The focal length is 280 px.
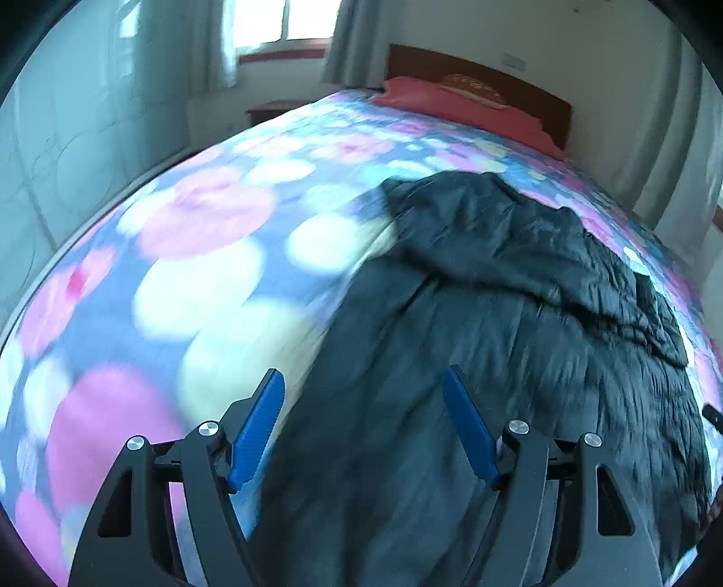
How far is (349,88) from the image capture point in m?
1.26

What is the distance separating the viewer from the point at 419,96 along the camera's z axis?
1.05 metres

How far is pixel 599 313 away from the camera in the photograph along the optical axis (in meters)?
0.20

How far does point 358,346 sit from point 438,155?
0.53 m

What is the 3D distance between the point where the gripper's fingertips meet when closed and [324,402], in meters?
0.03

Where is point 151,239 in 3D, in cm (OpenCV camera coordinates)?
(-24.0, -7.1, 23.7)

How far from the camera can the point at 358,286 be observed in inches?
7.97

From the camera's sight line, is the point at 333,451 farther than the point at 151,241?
No

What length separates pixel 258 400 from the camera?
8.7cm

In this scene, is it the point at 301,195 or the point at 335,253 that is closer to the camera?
the point at 335,253

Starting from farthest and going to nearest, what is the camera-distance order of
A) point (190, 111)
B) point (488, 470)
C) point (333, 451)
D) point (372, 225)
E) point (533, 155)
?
point (190, 111)
point (533, 155)
point (372, 225)
point (333, 451)
point (488, 470)

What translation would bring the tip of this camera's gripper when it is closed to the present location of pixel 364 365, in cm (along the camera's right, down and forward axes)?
(0.0, 0.2, 2.7)

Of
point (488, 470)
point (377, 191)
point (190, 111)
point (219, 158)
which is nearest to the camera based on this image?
point (488, 470)

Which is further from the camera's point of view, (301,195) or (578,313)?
(301,195)

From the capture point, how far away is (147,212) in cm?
27.1

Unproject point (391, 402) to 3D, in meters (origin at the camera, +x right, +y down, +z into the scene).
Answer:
(0.014, 0.054, 0.142)

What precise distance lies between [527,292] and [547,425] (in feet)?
0.40

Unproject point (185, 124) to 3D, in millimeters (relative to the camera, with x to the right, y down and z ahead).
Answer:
(-1494, -1480, 1578)

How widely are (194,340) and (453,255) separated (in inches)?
8.53

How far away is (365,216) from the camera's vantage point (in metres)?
0.30

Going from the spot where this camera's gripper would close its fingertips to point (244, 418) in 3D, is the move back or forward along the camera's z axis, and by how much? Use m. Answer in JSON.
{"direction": "back", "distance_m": 0.054}

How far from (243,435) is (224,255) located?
20.6 cm

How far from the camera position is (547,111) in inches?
44.94

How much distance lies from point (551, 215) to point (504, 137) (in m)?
0.96

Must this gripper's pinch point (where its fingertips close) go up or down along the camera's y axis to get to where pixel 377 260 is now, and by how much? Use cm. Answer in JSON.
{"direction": "up", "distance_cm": 6.8}

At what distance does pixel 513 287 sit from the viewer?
0.704 ft
